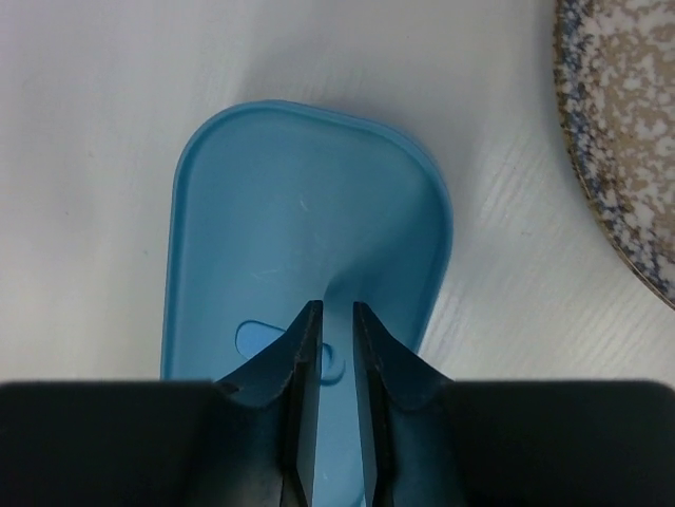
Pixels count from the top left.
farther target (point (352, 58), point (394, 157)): Point (352, 58).
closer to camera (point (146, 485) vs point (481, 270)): Point (146, 485).
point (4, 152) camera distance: 22.5 cm.
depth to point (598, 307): 17.6 cm.
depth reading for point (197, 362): 17.7 cm.
